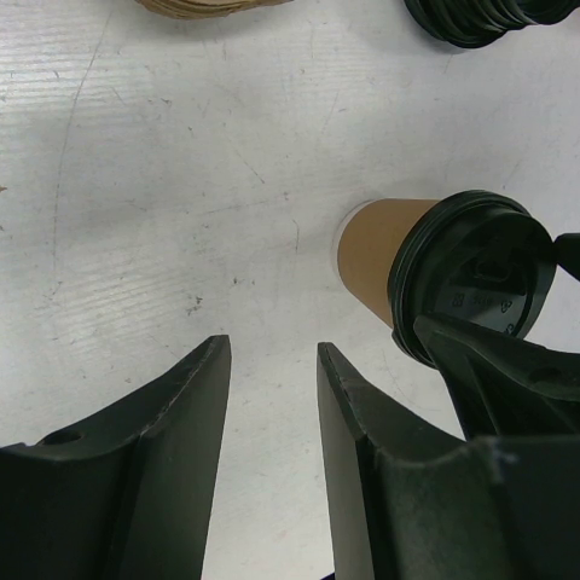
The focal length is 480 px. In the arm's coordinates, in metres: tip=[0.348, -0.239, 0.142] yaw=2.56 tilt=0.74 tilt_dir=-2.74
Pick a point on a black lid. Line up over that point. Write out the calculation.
Black lid: pixel (476, 262)
Where the gripper would land: (177, 266)
Gap right in the image ≈ 0.111 m
Gap up in the image ≈ 0.012 m
Image right, in the arm's axes = (cos(yaw), sin(yaw)) = (cos(2.56), sin(2.56)) = (-0.836, 0.549)
Image up, in the arm's axes = (-sin(yaw), cos(yaw)) = (-0.549, -0.836)
Move = gap right × image right + gap up × image up = 0.111 × (-0.836, 0.549) + 0.012 × (-0.549, -0.836) = (-0.099, 0.051) m
Goal = tip + move = (0.348, -0.239) + (-0.099, 0.051) = (0.249, -0.188) m
Distance to move = √((-0.099)² + 0.051²) = 0.111 m
Lined up already (within 0.02 m)? 0.111 ≥ 0.02, so no
